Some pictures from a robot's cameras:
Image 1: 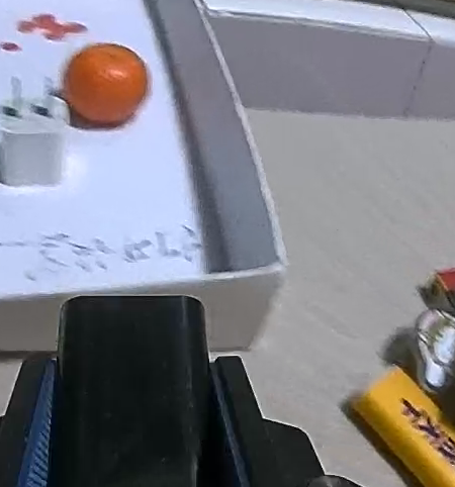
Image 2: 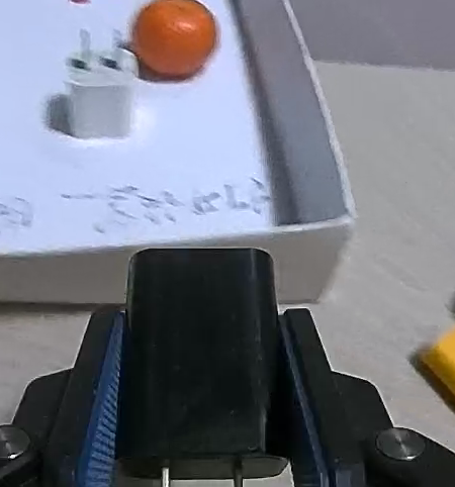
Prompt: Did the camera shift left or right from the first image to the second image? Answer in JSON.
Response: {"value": "left"}

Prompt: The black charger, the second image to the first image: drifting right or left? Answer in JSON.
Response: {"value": "left"}

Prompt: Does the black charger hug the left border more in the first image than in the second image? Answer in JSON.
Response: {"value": "yes"}

